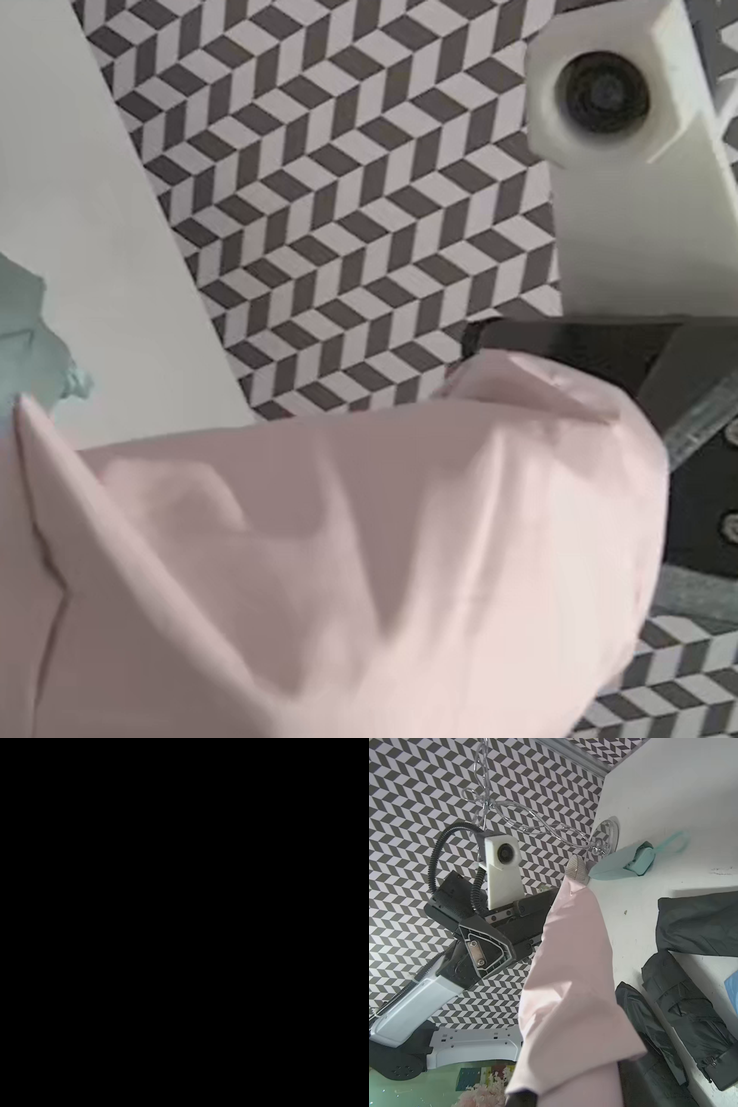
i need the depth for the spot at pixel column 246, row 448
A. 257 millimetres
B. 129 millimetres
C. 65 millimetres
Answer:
B
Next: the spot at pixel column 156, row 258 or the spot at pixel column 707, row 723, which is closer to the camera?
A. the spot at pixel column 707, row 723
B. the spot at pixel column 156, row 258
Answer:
B
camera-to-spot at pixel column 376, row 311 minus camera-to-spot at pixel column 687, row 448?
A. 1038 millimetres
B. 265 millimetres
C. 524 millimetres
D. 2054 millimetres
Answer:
C
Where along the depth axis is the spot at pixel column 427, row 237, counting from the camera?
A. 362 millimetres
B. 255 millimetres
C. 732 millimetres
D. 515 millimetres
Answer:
C
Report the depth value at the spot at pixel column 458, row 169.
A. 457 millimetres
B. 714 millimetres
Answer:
B
